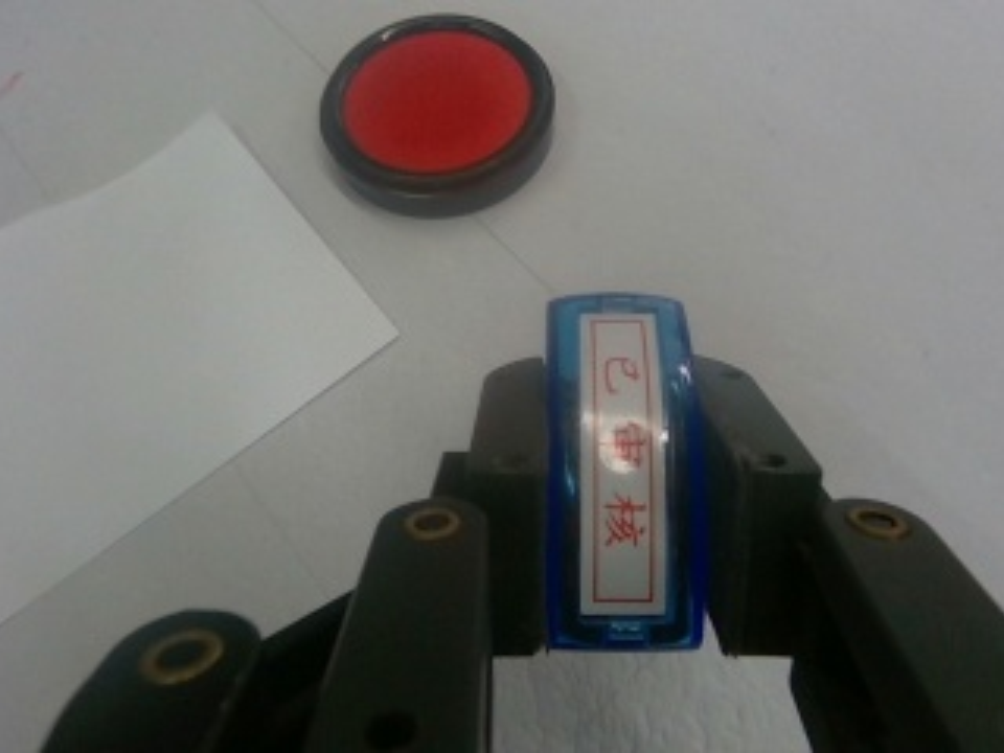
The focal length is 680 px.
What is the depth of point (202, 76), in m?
0.222
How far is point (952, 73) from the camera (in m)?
0.215
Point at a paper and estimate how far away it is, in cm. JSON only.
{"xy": [114, 337], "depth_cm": 18.5}
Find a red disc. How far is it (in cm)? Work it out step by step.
Location: (437, 95)
Endpoints: (343, 101), (528, 101)
Apparent size = 528 - 343 = 185 px
Actual size ≈ 5.5 cm
Distance from the camera = focal length × actual size / apparent size = 680 × 5.5 / 185 = 20.2 cm
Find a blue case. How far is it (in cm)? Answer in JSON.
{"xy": [613, 541], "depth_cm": 7.7}
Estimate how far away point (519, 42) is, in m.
0.207
